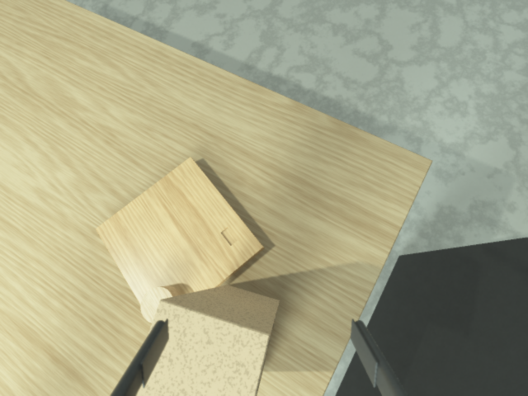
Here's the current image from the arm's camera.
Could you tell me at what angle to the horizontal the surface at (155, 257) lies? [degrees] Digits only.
0
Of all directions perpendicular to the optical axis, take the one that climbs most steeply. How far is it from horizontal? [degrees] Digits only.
17
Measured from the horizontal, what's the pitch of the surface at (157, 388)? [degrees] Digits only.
0
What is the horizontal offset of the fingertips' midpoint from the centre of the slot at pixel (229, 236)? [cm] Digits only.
10
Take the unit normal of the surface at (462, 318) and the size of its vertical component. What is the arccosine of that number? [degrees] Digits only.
90
